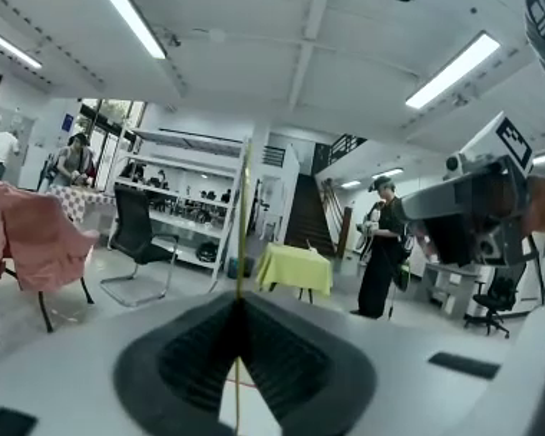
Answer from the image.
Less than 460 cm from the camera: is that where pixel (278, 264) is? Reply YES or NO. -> YES
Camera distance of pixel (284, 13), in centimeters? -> The distance between the lens and pixel (284, 13) is 148.1 cm.
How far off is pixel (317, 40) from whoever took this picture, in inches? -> In camera coordinates, pixel (317, 40) has a depth of 70.5 in.
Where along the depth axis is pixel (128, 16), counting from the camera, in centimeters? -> Along the camera's viewing axis, pixel (128, 16) is 112.0 cm out.
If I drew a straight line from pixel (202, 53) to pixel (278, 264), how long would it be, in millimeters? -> The direct distance between pixel (202, 53) and pixel (278, 264) works out to 2667 mm.
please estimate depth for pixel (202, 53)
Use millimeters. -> From where the picture was taken, pixel (202, 53) is about 2146 mm away.
